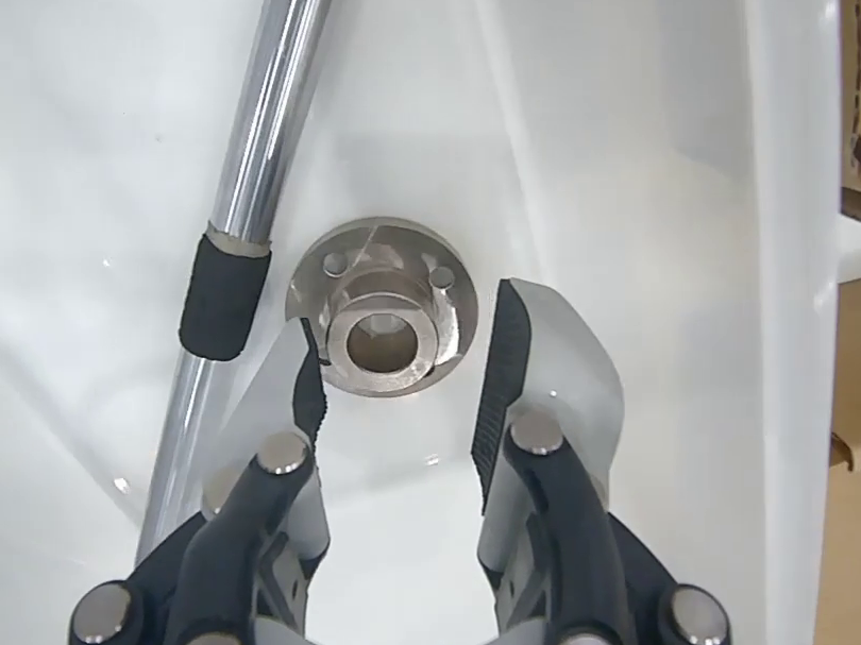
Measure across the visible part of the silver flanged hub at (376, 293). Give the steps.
Real span ~ 5.0 cm
Edge pixels: (337, 229), (432, 382)
Span in pixels = sqrt((432 - 337)**2 + (382 - 229)**2) = 180 px
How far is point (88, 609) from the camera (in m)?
0.068
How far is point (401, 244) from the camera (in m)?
0.141
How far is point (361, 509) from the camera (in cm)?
20.0
